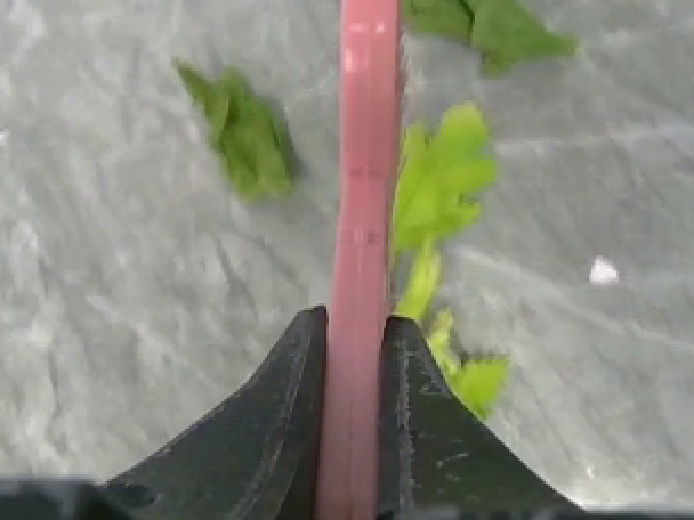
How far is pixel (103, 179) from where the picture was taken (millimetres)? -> Somewhere near 379 mm.
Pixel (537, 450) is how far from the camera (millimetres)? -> Depth: 312 mm.
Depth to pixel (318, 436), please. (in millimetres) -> About 98 mm from the camera.
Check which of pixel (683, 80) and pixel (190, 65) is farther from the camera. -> Pixel (190, 65) is farther.
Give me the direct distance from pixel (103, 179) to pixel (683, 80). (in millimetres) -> Roughly 233 mm.
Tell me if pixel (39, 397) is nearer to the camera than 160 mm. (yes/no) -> no
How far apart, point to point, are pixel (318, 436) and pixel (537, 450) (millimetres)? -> 230 mm
